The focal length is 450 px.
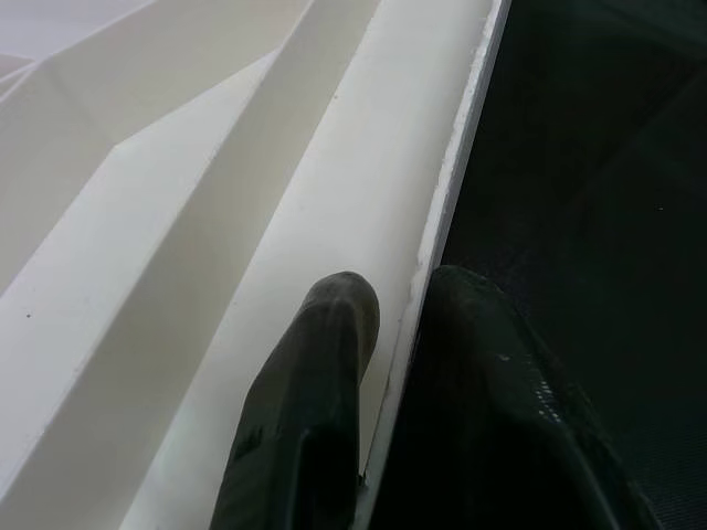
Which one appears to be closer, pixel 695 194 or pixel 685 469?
pixel 685 469

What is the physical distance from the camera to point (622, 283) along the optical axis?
123 mm

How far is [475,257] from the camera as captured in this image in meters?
0.129

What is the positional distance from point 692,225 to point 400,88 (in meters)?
0.114

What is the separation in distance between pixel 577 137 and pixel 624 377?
0.278ft

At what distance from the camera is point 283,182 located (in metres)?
0.164

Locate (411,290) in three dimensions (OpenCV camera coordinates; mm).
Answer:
(11, 5, 88)

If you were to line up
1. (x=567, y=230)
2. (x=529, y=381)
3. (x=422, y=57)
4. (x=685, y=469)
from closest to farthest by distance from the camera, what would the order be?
(x=529, y=381)
(x=685, y=469)
(x=567, y=230)
(x=422, y=57)

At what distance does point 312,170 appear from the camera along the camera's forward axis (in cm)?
16.8

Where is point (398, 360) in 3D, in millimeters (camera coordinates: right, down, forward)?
(8, 17, 80)

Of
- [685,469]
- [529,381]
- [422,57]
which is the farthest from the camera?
[422,57]

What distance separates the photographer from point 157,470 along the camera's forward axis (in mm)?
121

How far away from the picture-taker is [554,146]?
15.1 cm

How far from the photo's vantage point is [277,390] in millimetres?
63

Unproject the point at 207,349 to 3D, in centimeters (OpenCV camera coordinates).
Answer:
(-4.7, 2.7, 14.2)

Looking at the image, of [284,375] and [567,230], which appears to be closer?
[284,375]

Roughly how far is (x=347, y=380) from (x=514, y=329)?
27 millimetres

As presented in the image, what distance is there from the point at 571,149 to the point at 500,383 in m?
0.118

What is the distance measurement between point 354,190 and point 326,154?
2.0 cm

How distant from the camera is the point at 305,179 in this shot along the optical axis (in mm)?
168

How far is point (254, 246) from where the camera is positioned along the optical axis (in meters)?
0.163
